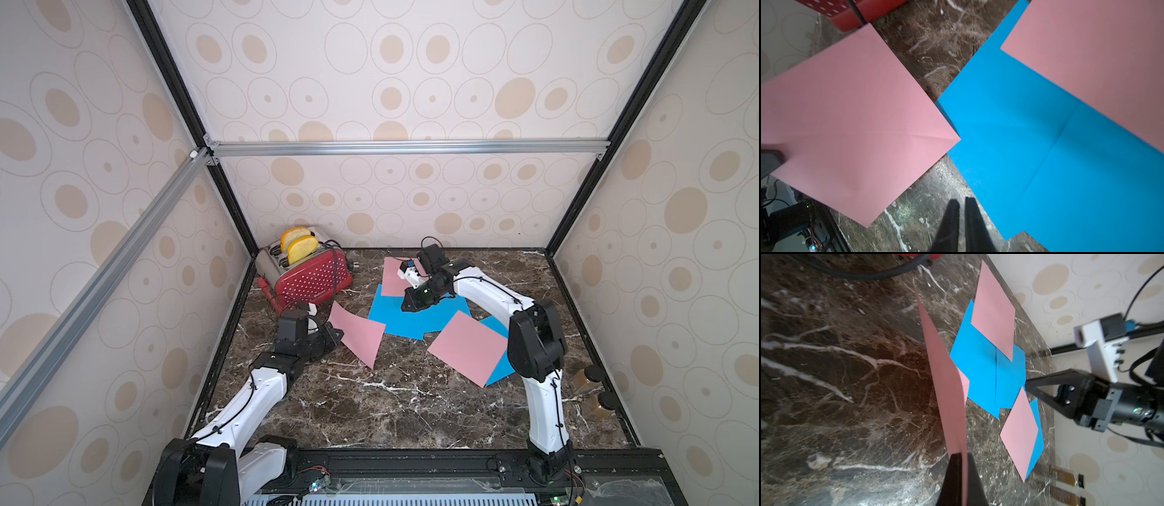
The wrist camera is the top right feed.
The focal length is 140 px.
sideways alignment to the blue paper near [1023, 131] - right 7.0 cm
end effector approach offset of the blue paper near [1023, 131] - 8.1 cm
